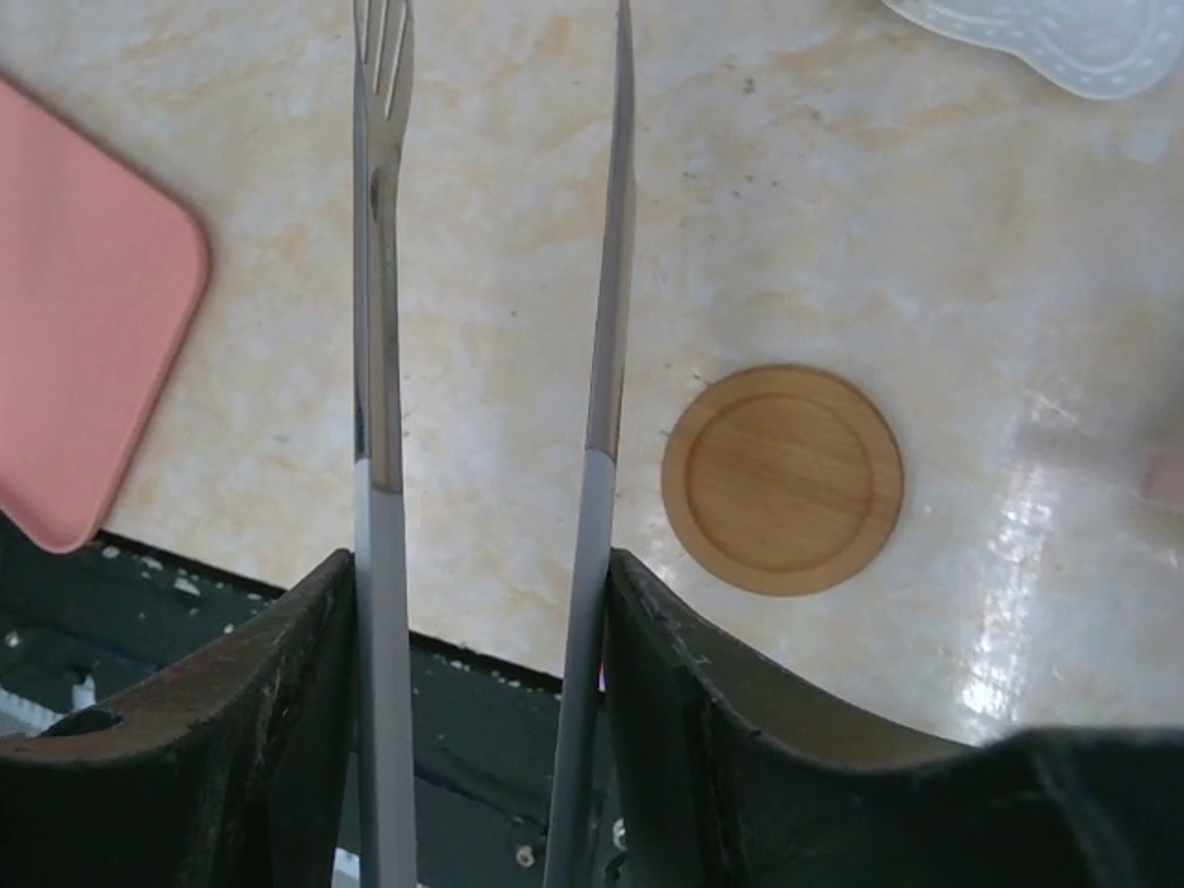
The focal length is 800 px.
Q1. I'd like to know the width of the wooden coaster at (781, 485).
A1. 0.089 m.

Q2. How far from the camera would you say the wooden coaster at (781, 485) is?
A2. 0.311 m.

